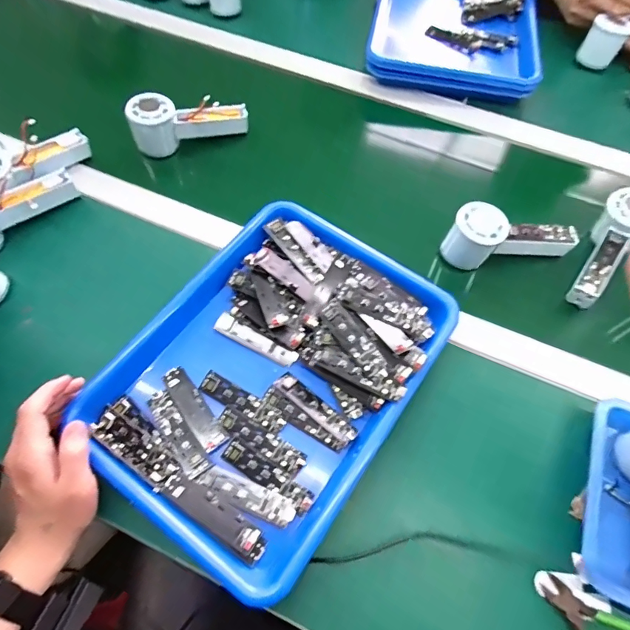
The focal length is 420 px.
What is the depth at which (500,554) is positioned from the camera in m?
0.396

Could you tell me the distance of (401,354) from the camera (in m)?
0.406

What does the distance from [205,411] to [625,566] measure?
0.394m

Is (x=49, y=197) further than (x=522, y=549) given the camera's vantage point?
Yes

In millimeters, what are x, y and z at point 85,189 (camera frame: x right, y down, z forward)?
(-286, -156, 522)

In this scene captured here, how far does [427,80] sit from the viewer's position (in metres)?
0.638

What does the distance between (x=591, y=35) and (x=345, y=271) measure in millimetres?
597

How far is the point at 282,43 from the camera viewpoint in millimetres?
865

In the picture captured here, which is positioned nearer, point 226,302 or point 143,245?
point 226,302

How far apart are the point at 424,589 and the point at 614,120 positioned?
80.0 cm

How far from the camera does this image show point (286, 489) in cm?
37.7

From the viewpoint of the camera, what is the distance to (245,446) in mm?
392

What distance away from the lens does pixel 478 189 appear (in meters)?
1.152

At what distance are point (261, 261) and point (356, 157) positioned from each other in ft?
2.423

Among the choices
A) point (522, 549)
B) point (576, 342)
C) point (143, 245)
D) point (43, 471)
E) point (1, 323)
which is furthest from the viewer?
point (143, 245)

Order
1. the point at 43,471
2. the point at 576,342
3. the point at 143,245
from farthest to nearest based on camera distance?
the point at 143,245, the point at 576,342, the point at 43,471

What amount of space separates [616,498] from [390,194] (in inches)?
35.59

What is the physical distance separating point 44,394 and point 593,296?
557mm

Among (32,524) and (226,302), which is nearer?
(32,524)

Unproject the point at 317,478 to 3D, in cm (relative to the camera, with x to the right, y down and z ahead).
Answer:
(0.2, 15.0, 38.3)

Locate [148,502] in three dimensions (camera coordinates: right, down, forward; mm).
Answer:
(-142, 161, 359)

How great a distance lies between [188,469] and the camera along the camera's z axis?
374 millimetres

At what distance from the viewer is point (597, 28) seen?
65.1 cm
